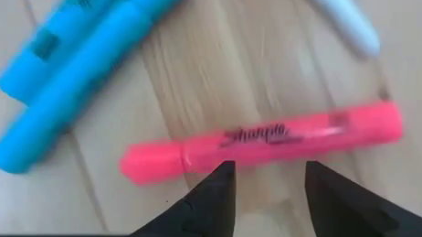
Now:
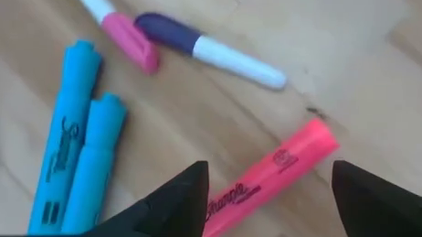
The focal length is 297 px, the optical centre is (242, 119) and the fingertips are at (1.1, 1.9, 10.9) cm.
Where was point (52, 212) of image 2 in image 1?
[49, 46]
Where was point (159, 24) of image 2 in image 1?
out of view
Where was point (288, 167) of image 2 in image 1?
[337, 136]
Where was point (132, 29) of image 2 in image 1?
out of view
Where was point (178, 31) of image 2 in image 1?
out of view
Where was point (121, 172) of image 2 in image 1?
[148, 49]
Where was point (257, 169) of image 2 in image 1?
[305, 121]
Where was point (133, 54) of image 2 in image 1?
out of view
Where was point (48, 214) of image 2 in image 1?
[45, 48]
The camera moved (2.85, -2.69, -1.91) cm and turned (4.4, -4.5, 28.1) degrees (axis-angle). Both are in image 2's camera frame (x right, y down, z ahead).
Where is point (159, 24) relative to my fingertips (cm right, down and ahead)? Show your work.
Same point in image 1: out of view, so can't triangulate
Estimated depth ≈ 16.0 cm
Right of the camera = (x - centre x) × depth / focal length = (159 - 242) × 16.0 / 297 = -4.5 cm
Down from the camera = (y - centre y) × depth / focal length = (24 - 119) × 16.0 / 297 = -5.1 cm
Offset = (right, down, depth) - fingertips = (-4.5, -5.1, 16.0) - (1.1, 1.9, 10.9) = (-5.6, -7.0, 5.1) cm
Between the fingers? no
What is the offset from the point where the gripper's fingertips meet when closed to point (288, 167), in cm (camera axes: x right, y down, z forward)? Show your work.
Same point in image 1: (337, 136)
Lens distortion: small
With the camera's turn undone = (337, 136) rotated by (-4.4, 4.5, -28.1) degrees = (365, 105)
Parallax in x = 365 - 288 = 77 px
Pixels from centre = 365 - 242 = 123 px
Depth = (focal length × move right - pixels from centre × move ahead) / parallax = (297 × 2.85 - 123 × (-1.91)) / 77 = (846.45 - (-234.93)) / 77 = 1081.38 / 77 = 14.0 cm
Right of the camera = (x - centre x) × depth / focal length = (288 - 242) × 14.0 / 297 = 2.2 cm
Down from the camera = (y - centre y) × depth / focal length = (167 - 119) × 14.0 / 297 = 2.3 cm
Offset = (right, down, depth) - fingertips = (2.2, 2.3, 14.0) - (1.1, 1.9, 10.9) = (1.1, 0.4, 3.1) cm
Between the fingers? no
